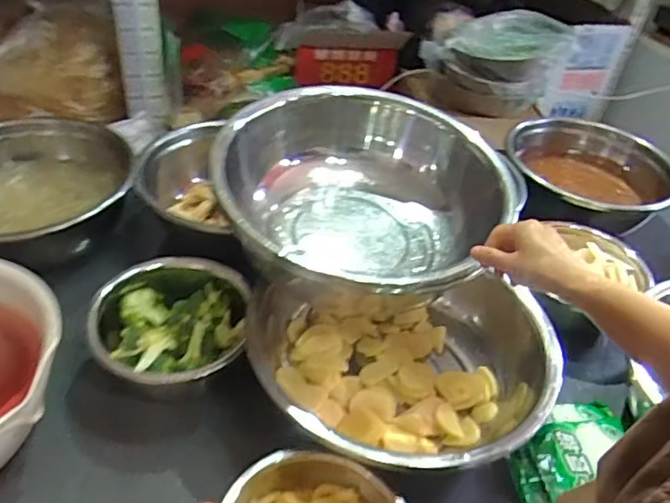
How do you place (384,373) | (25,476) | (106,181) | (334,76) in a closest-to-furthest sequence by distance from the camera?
1. (25,476)
2. (384,373)
3. (106,181)
4. (334,76)

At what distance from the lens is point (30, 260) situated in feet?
2.829

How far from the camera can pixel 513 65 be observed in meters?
1.248

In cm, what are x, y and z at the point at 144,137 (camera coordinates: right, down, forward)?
(-46.8, -28.1, 139.8)

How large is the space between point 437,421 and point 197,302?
1.187 ft

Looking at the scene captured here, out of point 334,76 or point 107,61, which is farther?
point 334,76

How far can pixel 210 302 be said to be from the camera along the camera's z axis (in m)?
0.790

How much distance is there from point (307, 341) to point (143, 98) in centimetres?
104.3

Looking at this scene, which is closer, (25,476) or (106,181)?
(25,476)

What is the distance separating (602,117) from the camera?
1661 millimetres

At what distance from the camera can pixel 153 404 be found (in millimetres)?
726

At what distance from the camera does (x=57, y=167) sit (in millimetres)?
1007

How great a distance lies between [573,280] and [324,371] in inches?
14.55

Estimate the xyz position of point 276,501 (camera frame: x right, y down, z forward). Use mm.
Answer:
(-63, 271, 617)

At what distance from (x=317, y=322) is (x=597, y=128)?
0.706 metres

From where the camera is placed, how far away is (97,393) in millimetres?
714

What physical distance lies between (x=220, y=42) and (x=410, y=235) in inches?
37.03

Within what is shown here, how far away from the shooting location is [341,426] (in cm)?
70.4

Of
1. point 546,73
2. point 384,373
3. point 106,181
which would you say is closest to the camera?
point 384,373

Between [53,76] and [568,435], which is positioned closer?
[568,435]

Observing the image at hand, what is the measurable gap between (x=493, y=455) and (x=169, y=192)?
2.248ft

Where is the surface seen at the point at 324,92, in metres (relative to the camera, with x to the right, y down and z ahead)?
(-0.015, -0.240, 0.857)

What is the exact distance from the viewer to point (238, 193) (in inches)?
26.73
